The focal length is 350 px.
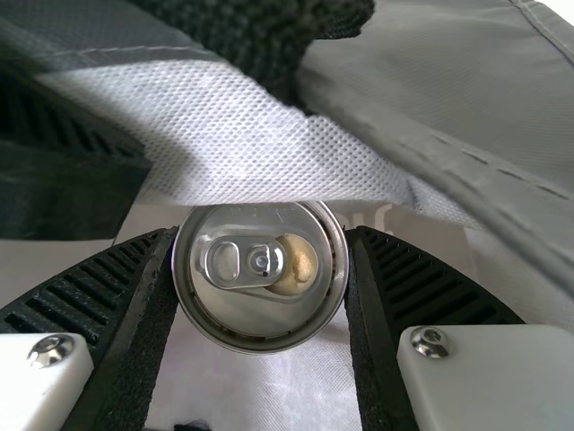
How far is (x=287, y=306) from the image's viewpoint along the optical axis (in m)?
0.106

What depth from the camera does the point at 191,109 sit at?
7.8cm

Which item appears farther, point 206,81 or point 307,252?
point 307,252

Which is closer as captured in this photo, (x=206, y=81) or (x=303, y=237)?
(x=206, y=81)

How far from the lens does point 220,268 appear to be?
0.342ft

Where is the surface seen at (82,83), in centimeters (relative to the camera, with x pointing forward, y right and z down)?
(7.5, -4.4, -2.8)

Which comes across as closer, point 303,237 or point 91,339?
point 91,339

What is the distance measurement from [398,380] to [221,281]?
0.057m

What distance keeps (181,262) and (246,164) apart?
4.1cm

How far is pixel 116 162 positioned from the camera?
0.235ft

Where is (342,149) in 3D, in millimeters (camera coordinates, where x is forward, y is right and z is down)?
(81, 12, -15)

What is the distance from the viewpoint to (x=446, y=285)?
0.084 metres

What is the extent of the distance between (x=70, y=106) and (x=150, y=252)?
0.044 metres

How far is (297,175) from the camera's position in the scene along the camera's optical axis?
0.275 ft

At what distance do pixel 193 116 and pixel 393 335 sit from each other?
0.209ft

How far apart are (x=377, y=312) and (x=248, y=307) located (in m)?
0.042

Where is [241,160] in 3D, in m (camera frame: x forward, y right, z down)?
(0.083, -0.011, -0.013)

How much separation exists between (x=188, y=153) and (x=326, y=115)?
0.033m

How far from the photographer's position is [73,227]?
74 mm

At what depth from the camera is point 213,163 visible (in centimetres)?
8.4

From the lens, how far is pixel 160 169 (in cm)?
8.4
